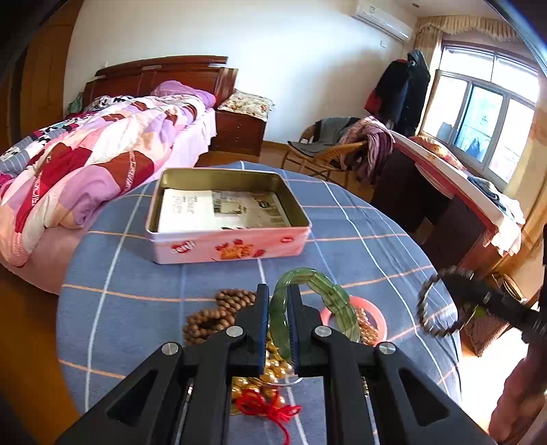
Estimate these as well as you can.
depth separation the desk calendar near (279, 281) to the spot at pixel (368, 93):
desk calendar not visible
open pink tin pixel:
(226, 245)
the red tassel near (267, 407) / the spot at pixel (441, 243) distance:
1.28 metres
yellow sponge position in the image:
can't see any yellow sponge
